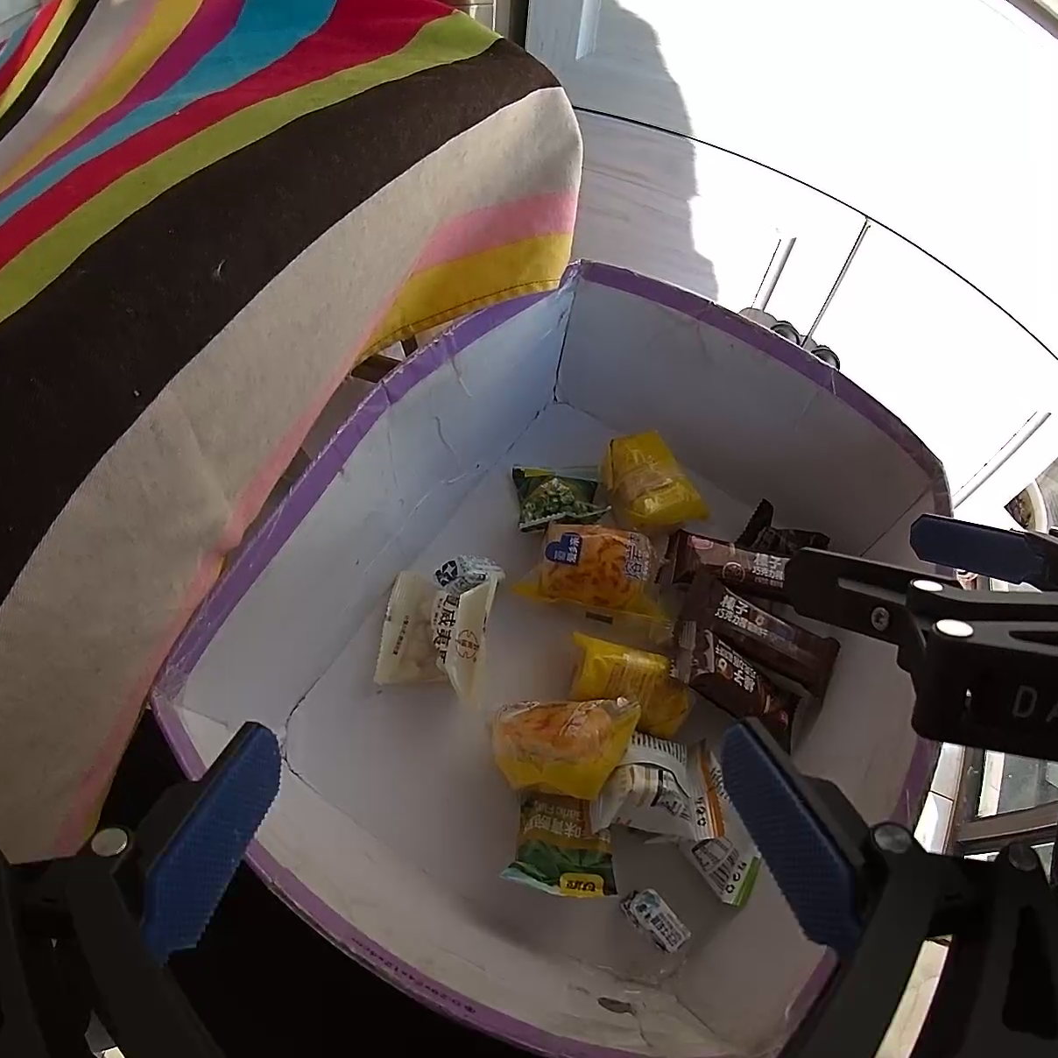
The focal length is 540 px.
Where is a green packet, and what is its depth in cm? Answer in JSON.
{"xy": [556, 499], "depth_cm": 30.1}
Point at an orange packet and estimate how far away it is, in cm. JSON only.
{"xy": [592, 570], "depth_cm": 26.5}
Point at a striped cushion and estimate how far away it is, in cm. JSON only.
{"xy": [110, 306], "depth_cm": 7.5}
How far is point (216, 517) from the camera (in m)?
0.14
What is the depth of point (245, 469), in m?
0.14
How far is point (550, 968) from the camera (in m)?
0.18
